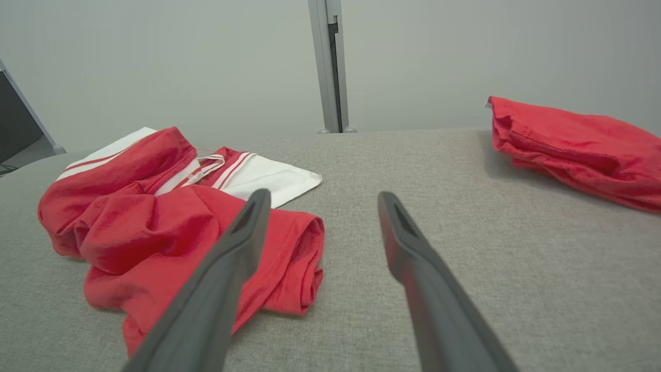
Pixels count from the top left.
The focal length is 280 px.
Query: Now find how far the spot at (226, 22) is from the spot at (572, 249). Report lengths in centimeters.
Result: About 70.7 cm
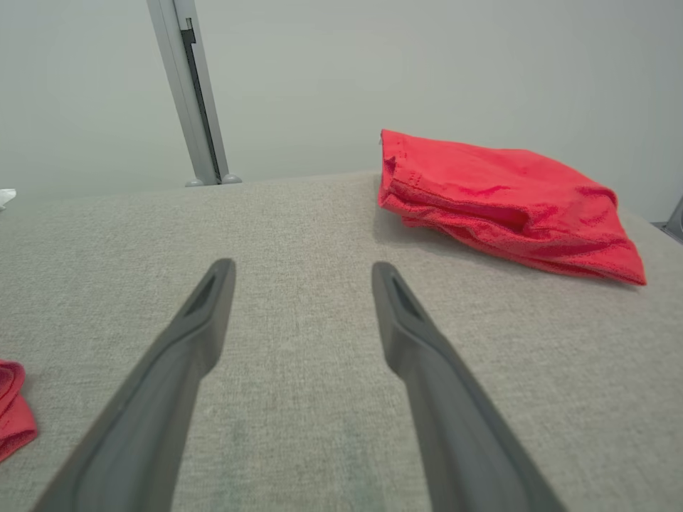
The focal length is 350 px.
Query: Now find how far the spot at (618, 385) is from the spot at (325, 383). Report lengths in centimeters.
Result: About 13.8 cm
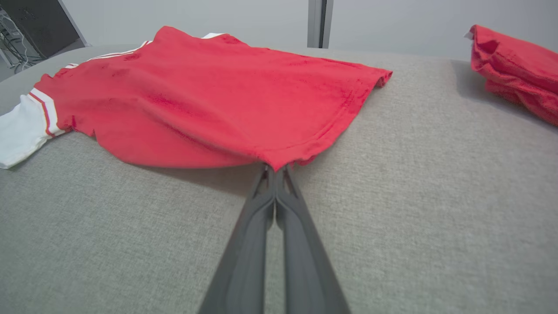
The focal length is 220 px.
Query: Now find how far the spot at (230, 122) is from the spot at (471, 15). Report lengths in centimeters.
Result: About 64.0 cm
